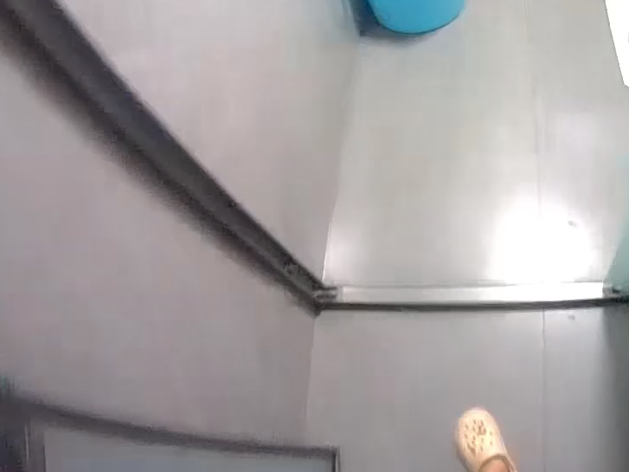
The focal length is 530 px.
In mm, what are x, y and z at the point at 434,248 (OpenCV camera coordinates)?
(310, 35, 1359)

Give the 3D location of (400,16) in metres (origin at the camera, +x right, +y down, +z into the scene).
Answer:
(0.266, -0.723, 1.639)

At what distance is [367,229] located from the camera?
1.45 metres

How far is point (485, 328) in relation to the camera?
1.26 metres

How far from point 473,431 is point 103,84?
1.00 m

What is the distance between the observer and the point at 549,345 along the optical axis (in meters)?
1.19

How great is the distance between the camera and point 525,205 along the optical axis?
1339 millimetres

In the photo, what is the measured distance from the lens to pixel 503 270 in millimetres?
1281

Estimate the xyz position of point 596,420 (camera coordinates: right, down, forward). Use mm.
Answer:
(633, 457, 1075)

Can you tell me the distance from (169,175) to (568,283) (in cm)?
97.1

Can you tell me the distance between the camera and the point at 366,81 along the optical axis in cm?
166.0

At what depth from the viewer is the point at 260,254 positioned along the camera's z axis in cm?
110.2

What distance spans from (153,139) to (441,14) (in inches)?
48.75

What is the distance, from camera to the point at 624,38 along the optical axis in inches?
56.43

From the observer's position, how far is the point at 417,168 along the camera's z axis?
145.4cm
